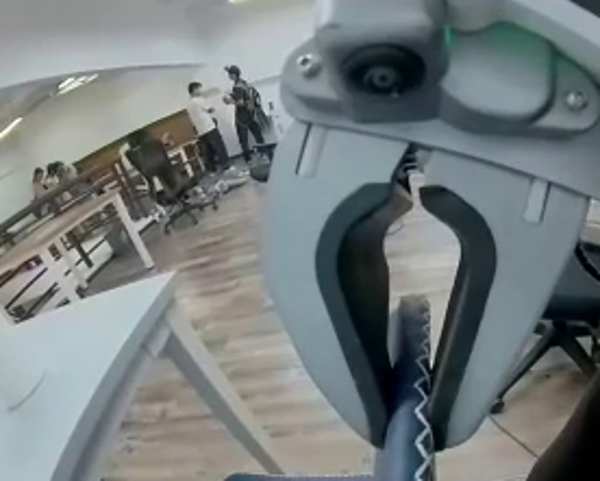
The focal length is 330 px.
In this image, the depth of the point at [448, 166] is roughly 10.7 cm.
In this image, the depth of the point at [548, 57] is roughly 8.2 cm.
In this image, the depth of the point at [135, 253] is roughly 368.4 cm.
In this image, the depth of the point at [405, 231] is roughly 231.4 cm.
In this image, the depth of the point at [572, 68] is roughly 8.1 cm.
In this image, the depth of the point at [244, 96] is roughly 540.6 cm.
